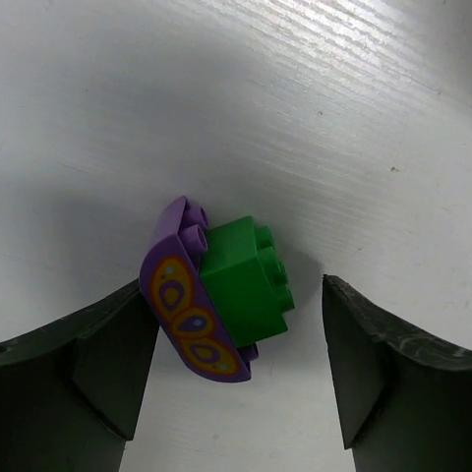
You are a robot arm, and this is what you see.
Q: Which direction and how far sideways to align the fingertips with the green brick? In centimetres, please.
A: Right by 0.2 cm
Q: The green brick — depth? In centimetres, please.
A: 11.5 cm
